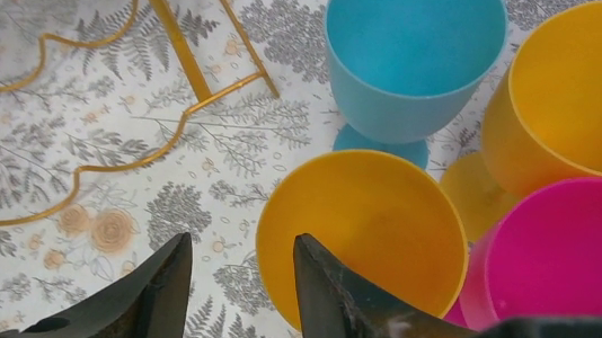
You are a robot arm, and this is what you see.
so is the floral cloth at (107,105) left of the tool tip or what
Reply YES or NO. YES
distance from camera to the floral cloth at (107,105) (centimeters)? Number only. 42.7
